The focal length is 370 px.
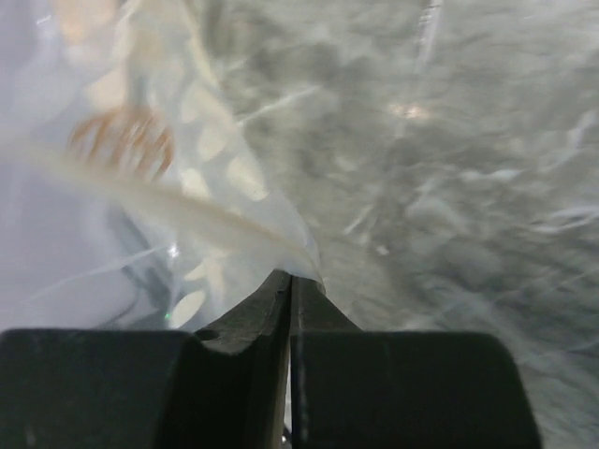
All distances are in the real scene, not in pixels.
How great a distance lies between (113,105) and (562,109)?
0.972 feet

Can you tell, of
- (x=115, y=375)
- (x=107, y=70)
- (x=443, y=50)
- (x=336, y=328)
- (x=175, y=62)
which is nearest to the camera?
(x=115, y=375)

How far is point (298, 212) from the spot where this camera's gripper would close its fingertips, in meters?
0.067

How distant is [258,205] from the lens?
235 millimetres

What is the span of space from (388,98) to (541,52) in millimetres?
52

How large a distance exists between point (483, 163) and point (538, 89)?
2.7cm

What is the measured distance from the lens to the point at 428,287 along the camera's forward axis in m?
0.157

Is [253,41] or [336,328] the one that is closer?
[336,328]

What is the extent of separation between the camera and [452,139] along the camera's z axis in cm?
12.6

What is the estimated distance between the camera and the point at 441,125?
0.127 metres

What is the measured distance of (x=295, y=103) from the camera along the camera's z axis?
0.181 m

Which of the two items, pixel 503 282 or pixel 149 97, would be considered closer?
pixel 503 282

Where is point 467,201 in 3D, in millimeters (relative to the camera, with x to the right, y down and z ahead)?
(57, -7, 130)

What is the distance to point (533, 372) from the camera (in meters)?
0.133

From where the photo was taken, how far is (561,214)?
0.108 metres

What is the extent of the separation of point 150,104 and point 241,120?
91 mm

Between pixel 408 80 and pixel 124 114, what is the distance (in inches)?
9.28

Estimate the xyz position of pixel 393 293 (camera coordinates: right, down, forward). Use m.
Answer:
(0.041, 0.033, 0.174)

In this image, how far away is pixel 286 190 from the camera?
21.2 cm

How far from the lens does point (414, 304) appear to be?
16.7 centimetres

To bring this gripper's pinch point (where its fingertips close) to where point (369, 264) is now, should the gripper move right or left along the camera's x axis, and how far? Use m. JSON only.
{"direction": "right", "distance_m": 0.036}

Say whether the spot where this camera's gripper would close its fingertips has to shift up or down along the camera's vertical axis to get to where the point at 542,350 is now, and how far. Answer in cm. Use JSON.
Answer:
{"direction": "down", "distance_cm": 2.6}

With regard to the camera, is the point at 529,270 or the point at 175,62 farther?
the point at 175,62

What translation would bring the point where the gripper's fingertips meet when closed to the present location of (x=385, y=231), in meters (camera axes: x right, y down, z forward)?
(0.040, -0.015, 0.016)

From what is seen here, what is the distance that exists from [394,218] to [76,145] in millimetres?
280

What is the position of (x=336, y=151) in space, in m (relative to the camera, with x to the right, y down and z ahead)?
(0.014, -0.033, 0.171)

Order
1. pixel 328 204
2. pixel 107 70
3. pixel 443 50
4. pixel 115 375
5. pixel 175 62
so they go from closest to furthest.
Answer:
pixel 115 375 → pixel 443 50 → pixel 328 204 → pixel 175 62 → pixel 107 70
